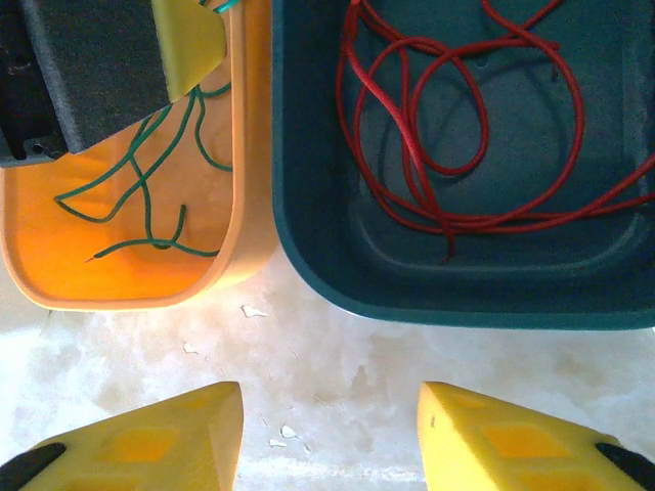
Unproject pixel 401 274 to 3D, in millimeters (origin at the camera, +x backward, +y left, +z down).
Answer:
(-205, -38, 13)

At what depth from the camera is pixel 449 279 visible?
19.6cm

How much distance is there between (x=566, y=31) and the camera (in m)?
0.185

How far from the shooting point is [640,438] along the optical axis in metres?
0.170

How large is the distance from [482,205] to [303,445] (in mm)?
162

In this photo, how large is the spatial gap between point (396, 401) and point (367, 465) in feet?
0.127

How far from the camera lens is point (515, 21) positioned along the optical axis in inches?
7.63

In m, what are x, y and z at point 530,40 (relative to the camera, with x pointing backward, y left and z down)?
(-0.185, -0.094, -0.097)

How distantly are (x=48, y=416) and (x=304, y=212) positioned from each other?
0.901 feet

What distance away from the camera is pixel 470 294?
6.89 inches

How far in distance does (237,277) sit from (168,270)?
0.073m

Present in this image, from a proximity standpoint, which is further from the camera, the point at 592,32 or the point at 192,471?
the point at 592,32

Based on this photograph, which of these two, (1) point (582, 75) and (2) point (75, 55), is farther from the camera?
(1) point (582, 75)

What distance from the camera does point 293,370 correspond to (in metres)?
0.230

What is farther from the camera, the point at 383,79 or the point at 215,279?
the point at 383,79

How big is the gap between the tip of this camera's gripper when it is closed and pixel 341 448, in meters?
0.144

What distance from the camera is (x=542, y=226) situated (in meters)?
0.175

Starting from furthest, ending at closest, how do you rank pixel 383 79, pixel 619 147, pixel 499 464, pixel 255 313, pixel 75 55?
pixel 255 313, pixel 383 79, pixel 619 147, pixel 75 55, pixel 499 464

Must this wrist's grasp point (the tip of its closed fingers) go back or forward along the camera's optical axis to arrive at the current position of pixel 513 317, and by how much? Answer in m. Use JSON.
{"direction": "forward", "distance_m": 0.038}

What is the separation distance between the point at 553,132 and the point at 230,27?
0.154 metres

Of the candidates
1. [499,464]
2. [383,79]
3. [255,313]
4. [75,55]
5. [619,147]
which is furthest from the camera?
[255,313]

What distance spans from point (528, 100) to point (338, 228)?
0.110 metres

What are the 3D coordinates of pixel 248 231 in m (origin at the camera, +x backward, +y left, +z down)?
(-0.179, 0.035, -0.008)

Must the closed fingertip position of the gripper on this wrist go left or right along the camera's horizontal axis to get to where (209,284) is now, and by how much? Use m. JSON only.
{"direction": "left", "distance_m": 0.052}

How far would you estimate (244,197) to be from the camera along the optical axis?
0.561 ft

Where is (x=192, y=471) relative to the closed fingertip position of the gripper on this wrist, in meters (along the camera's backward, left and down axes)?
(0.032, 0.021, -0.002)

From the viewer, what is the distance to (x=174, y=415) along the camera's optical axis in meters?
0.073
